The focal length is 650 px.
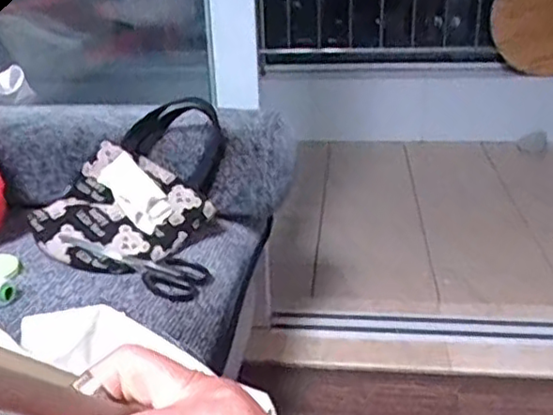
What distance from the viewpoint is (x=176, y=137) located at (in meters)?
0.93

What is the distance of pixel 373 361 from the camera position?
1220 mm

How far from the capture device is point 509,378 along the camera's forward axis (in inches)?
46.07

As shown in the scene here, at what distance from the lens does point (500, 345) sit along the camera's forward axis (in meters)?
1.23

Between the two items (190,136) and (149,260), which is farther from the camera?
(190,136)

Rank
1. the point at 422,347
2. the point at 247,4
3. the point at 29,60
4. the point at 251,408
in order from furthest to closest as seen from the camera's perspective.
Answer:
the point at 29,60, the point at 422,347, the point at 247,4, the point at 251,408

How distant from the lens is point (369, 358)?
1229mm

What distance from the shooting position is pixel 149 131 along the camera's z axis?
36.11 inches

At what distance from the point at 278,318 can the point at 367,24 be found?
5.237 feet

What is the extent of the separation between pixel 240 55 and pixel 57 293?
557mm

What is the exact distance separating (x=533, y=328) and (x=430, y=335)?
204mm

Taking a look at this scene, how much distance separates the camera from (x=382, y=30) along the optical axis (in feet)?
8.40

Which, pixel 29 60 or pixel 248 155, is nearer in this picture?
pixel 248 155

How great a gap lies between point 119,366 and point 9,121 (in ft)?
2.78

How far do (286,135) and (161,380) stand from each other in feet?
2.38

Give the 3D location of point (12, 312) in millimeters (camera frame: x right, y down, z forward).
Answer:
(-308, 122, 755)

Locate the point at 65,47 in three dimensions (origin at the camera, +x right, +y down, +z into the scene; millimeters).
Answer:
(-488, -370, 1493)

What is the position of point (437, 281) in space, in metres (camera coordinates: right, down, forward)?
(0.366, 0.168, 1.473)

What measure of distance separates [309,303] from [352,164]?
2.065ft

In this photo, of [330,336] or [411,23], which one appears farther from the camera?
[411,23]

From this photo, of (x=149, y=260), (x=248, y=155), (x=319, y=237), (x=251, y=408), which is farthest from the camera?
(x=319, y=237)

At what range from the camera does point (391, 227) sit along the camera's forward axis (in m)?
1.83

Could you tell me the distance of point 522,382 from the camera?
1161mm
